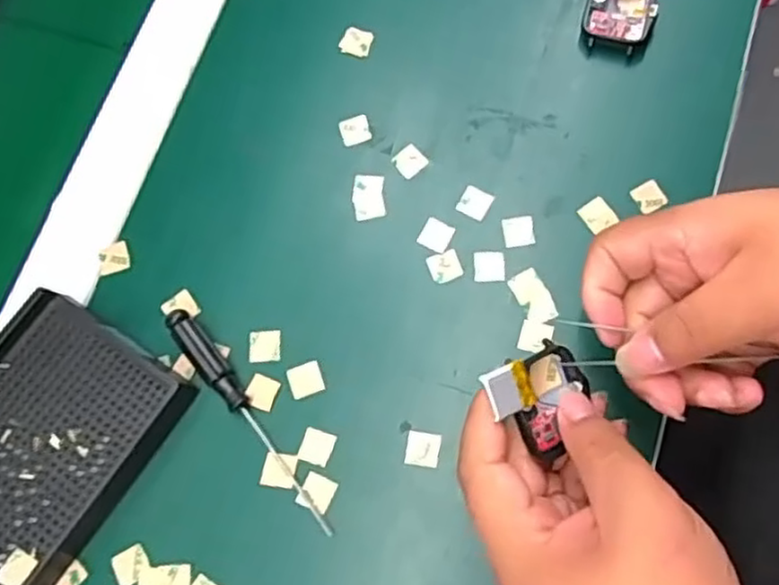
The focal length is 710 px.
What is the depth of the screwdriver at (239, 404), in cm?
34.4
